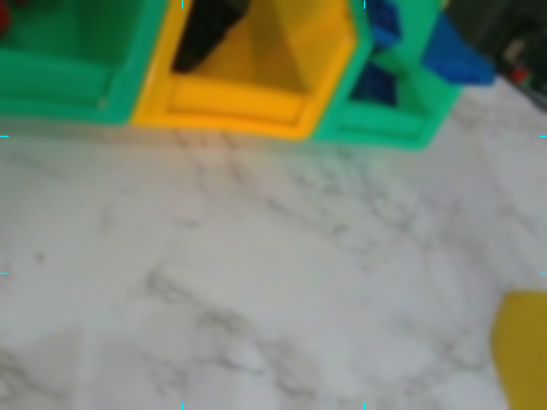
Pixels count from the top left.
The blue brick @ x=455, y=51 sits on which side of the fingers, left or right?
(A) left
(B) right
(B) right
